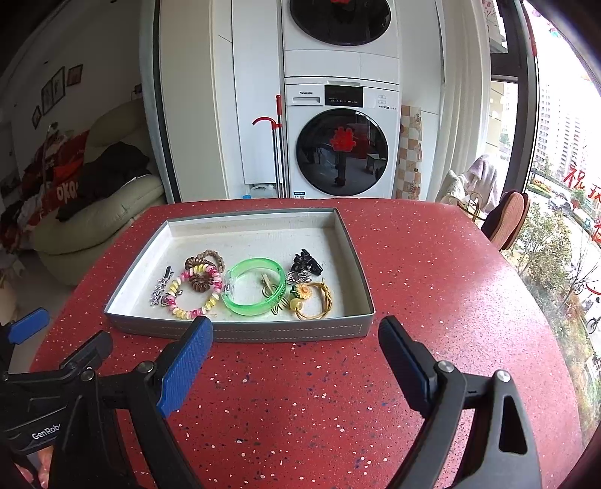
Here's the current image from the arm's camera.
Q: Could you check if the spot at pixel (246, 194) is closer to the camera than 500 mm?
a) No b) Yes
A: a
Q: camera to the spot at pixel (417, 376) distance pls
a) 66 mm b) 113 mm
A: a
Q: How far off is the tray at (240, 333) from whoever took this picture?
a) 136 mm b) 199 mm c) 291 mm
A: b
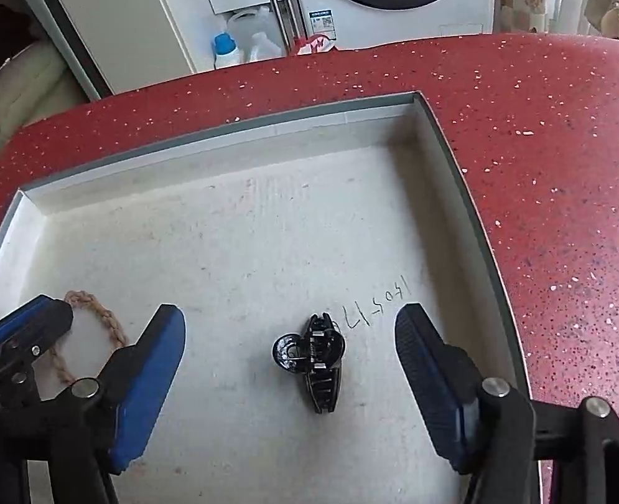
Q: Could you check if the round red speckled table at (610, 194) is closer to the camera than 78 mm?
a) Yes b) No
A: b
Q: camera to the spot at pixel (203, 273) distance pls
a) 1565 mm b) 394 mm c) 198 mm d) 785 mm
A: c
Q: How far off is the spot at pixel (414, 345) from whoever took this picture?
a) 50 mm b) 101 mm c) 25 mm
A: b
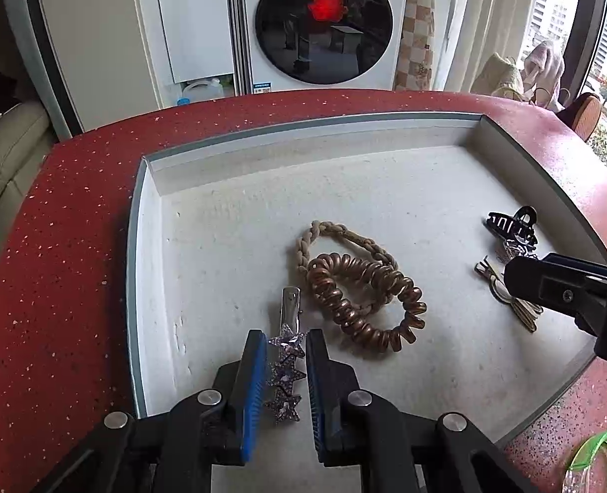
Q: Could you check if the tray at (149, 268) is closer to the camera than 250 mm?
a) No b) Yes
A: b
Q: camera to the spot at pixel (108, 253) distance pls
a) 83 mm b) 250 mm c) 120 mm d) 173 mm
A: d
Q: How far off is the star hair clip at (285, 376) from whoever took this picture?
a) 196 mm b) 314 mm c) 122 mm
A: c
